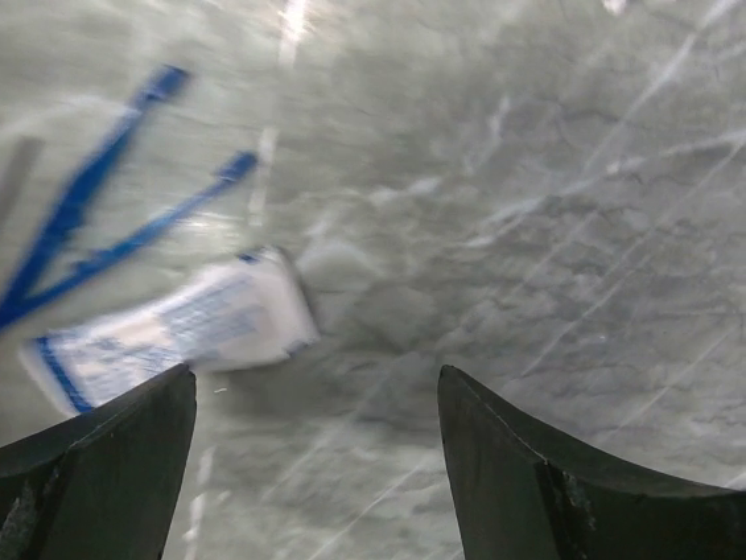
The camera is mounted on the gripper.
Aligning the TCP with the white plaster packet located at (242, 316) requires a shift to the left.
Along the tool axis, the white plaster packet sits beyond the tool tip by 1.5 centimetres.
